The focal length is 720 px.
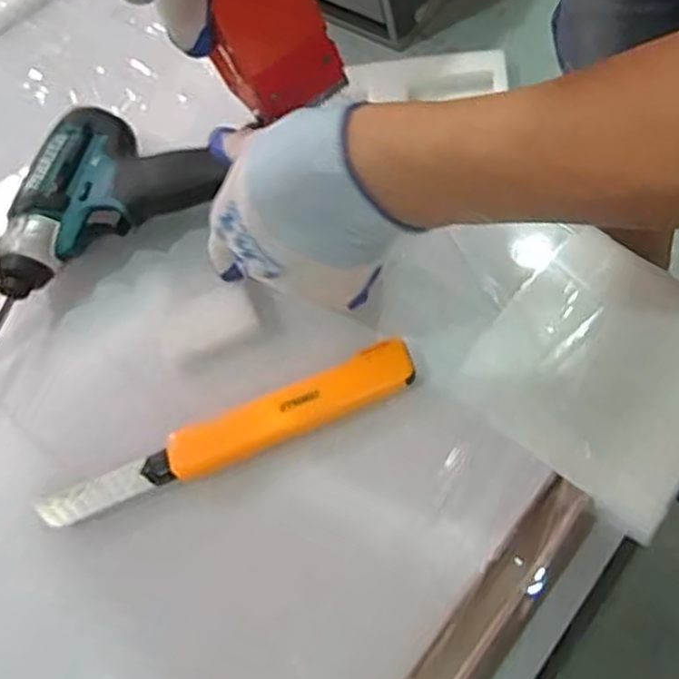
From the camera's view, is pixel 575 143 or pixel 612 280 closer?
pixel 575 143

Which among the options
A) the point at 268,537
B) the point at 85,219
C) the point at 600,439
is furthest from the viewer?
the point at 85,219

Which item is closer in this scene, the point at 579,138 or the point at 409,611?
the point at 579,138

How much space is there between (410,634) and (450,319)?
16.9 centimetres

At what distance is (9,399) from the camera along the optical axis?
0.508 m

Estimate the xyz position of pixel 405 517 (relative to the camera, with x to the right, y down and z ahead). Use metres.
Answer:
(0.040, 0.094, 0.419)

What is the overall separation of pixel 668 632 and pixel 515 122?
776mm

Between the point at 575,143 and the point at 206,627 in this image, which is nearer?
the point at 575,143

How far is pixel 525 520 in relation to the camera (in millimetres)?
402

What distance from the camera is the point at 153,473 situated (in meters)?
0.454

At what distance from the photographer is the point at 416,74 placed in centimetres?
127.1

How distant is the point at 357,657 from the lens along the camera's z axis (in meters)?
0.401

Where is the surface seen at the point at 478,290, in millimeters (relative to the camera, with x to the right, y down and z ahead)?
(89, -32, 448)

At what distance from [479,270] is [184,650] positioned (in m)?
0.255

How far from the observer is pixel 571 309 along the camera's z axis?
42.8 centimetres

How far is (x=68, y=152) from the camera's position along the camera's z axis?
0.532 metres

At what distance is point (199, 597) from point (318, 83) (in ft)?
0.966

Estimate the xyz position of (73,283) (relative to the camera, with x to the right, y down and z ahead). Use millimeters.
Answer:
(-173, -43, 536)

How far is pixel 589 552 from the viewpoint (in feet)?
1.313

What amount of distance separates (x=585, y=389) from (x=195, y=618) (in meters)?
0.239

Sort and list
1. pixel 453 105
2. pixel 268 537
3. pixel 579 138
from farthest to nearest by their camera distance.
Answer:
pixel 268 537 → pixel 453 105 → pixel 579 138

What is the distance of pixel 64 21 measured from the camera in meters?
0.676

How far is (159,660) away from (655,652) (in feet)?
2.114
